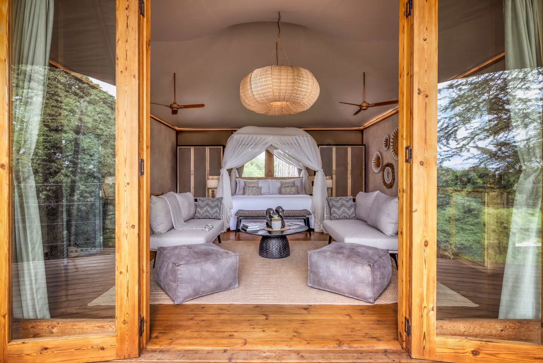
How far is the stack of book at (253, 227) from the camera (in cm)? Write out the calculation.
Edges: (242, 229), (262, 227)
Real span ≈ 28.8 cm
Apparent span = √((262 - 242)² + (229 - 227)²) = 20 px
Focal length ≈ 270 px
Distance = focal length · real span / apparent span = 270 · 28.8 / 20 = 388.8 cm
